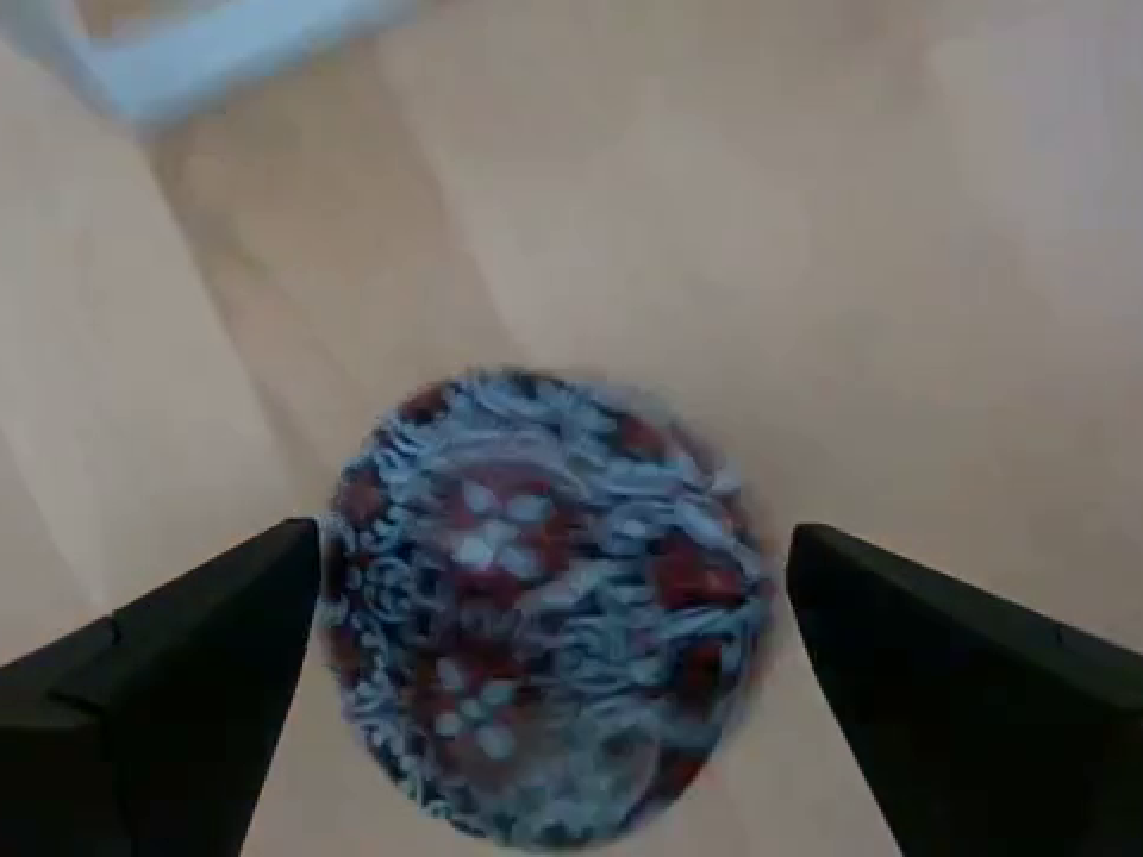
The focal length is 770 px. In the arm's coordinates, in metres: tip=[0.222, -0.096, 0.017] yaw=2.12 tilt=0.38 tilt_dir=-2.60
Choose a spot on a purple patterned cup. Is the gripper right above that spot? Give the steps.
Purple patterned cup: pixel (553, 608)
Going straight down, the gripper lands at: (565, 558)
Gap right in the picture ≈ -0.002 m
Gap up in the picture ≈ -0.006 m
Picture right, in the arm's axes = (cos(yaw), sin(yaw)) = (cos(2.12), sin(2.12)) = (-0.522, 0.853)
Picture up, in the arm's axes = (-sin(yaw), cos(yaw)) = (-0.853, -0.522)
Move = gap right × picture right + gap up × picture up = -0.002 × (-0.522, 0.853) + (-0.006) × (-0.853, -0.522) = (0.006, 0.001) m
New position = tip + move = (0.222, -0.096) + (0.006, 0.001) = (0.228, -0.095) m
Length of the move = √(0.006² + 0.001²) = 0.006 m
Lined up (within 0.02 m)? 0.006 < 0.02, so yes
